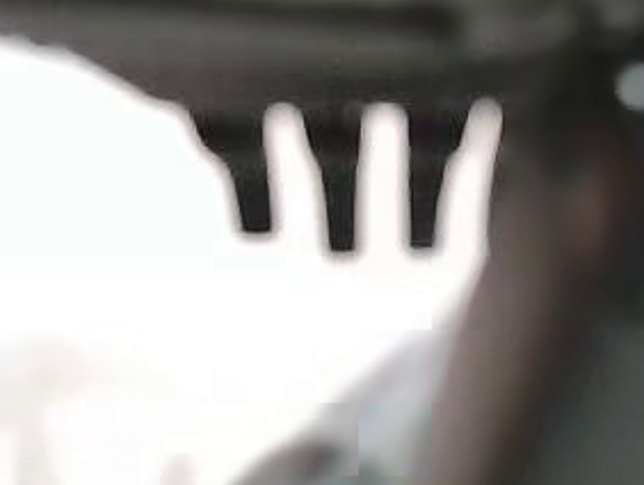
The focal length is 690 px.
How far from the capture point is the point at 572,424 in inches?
1.89

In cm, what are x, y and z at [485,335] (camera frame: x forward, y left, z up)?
(5.7, -1.4, -0.8)

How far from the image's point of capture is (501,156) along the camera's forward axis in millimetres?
62

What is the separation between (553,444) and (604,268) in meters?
0.015

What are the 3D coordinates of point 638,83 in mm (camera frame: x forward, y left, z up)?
(49, -23, 11)

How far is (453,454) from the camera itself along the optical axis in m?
0.061

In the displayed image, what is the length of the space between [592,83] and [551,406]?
25mm

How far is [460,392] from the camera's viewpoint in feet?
0.198

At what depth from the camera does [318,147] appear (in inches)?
4.72

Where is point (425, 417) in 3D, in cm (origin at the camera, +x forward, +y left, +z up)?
(6.9, -1.1, -1.8)

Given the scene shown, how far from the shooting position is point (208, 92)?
7.3 cm

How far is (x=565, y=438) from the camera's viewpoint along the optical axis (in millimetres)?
49

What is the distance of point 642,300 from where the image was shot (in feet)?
0.138

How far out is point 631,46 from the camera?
2.00 inches
